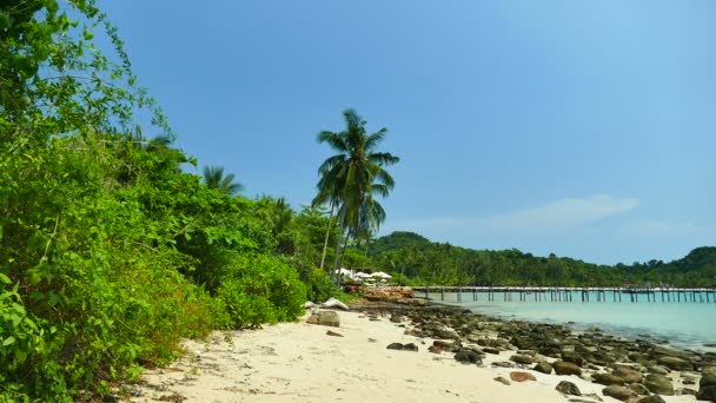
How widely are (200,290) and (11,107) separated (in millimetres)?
4714

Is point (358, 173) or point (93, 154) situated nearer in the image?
point (93, 154)

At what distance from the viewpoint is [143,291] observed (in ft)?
13.5

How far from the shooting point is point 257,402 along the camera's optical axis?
4598 mm

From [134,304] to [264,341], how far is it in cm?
512

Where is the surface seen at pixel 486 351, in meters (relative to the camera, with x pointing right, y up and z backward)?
(3.36, -3.92, -12.77)

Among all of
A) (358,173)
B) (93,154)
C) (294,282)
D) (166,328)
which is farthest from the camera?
(358,173)

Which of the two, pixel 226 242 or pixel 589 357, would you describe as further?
pixel 589 357

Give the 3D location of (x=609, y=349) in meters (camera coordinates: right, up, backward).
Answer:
(8.27, -4.86, -16.09)

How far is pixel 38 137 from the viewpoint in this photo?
9.79 feet

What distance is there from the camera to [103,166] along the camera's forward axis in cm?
329

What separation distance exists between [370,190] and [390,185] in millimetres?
2562

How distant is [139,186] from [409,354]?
242 inches

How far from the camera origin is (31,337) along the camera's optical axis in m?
2.58

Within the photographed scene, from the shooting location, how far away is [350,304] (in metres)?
31.1

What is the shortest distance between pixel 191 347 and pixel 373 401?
9.17 ft

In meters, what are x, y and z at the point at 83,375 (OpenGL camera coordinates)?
(-2.06, -1.30, -3.67)

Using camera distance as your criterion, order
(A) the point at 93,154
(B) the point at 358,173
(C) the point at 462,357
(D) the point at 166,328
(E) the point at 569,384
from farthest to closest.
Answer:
1. (B) the point at 358,173
2. (C) the point at 462,357
3. (E) the point at 569,384
4. (D) the point at 166,328
5. (A) the point at 93,154

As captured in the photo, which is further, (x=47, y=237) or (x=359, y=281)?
(x=359, y=281)

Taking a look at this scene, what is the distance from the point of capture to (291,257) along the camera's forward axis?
23.1m

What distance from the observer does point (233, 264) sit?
1041 centimetres

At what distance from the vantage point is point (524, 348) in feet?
47.7

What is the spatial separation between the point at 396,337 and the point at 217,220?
6.03 m
